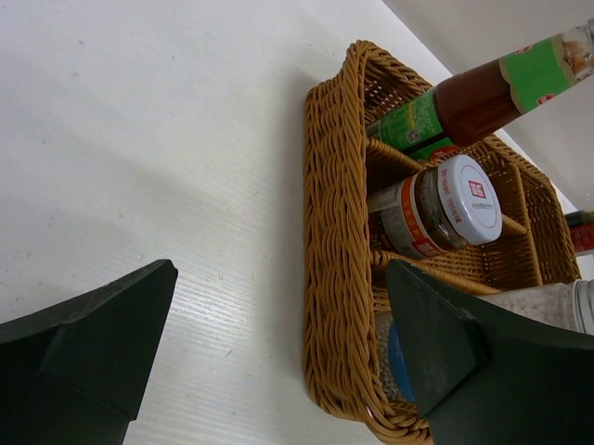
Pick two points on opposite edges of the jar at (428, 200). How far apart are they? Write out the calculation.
True size ≈ 5.7 cm
Edges: (421, 172), (442, 253)
Size in the image = √((442 - 421)² + (253 - 172)²) = 84 px
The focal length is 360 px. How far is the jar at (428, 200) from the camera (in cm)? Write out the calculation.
Distance from the camera = focal length · true size / size in the image = 360 · 5.7 / 84 = 24.4 cm
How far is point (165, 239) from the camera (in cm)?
21.0
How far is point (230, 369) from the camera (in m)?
0.21
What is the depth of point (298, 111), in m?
0.31
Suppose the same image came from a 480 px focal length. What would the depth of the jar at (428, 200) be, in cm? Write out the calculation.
Distance from the camera = focal length · true size / size in the image = 480 · 5.7 / 84 = 32.6 cm
